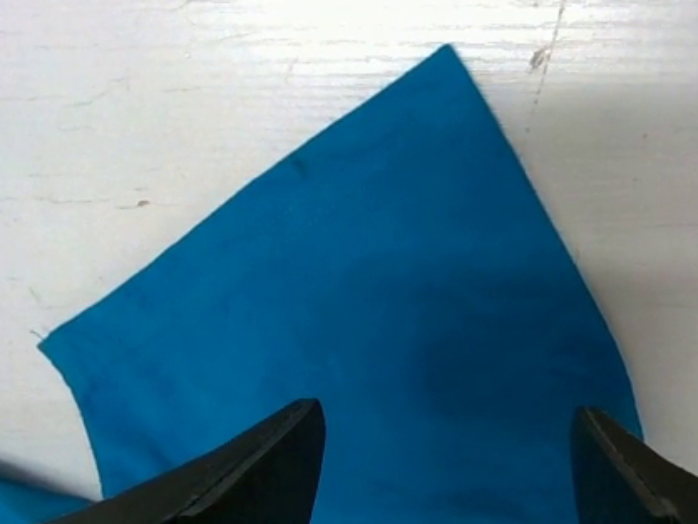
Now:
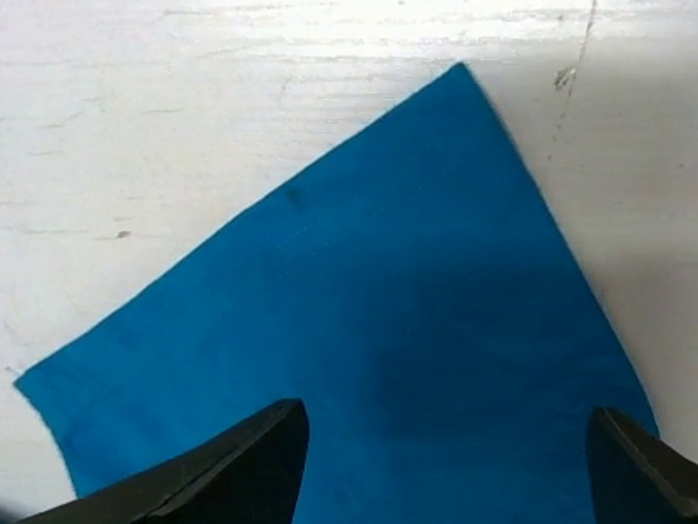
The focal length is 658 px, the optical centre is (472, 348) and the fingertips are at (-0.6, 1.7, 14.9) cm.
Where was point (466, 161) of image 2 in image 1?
[454, 134]
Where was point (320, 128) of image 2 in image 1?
[323, 104]
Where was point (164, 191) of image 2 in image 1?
[182, 163]
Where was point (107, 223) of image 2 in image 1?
[129, 193]
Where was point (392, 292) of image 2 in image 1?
[390, 258]
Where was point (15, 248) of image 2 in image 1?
[43, 217]
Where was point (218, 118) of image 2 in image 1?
[232, 96]
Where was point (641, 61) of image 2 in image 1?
[607, 43]
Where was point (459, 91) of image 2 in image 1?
[447, 70]
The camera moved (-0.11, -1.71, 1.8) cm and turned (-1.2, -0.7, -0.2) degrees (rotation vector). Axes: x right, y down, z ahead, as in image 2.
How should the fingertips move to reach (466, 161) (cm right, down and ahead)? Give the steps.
Match in image 1: (454, 134)
Lens distortion: small
With the camera's turn undone = (454, 134) rotated by (1.2, 0.7, 0.2) degrees = (463, 119)
Parallax in y = 119 - 161 = -42 px
Pixels from centre = 119 - 348 = -229 px
Depth = (focal length * move down - pixels from centre * move ahead) / parallax = (658 * (-1.71) - (-229) * 1.8) / (-42) = (-1125.18 - (-412.2)) / (-42) = -712.98 / (-42) = 17.0 cm
Right of the camera = (x - centre x) * depth / focal length = (466 - 472) * 17.0 / 658 = -0.2 cm
Down from the camera = (y - centre y) * depth / focal length = (161 - 348) * 17.0 / 658 = -4.8 cm
Offset = (right, down, depth) - fingertips = (-0.2, -4.8, 17.0) - (-0.6, 1.7, 14.9) = (0.4, -6.5, 2.1) cm
Between the fingers? no
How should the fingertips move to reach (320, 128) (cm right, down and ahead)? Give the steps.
Match in image 1: (323, 104)
Lens distortion: small
With the camera's turn undone = (323, 104) rotated by (1.2, 0.7, 0.2) degrees = (331, 88)
Parallax in y = 88 - 128 = -40 px
Pixels from centre = 88 - 348 = -260 px
Depth = (focal length * move down - pixels from centre * move ahead) / parallax = (658 * (-1.71) - (-260) * 1.8) / (-40) = (-1125.18 - (-468)) / (-40) = -657.18 / (-40) = 16.4 cm
Right of the camera = (x - centre x) * depth / focal length = (320 - 472) * 16.4 / 658 = -3.8 cm
Down from the camera = (y - centre y) * depth / focal length = (128 - 348) * 16.4 / 658 = -5.5 cm
Offset = (right, down, depth) - fingertips = (-3.8, -5.5, 16.4) - (-0.6, 1.7, 14.9) = (-3.2, -7.2, 1.5) cm
Between the fingers? no
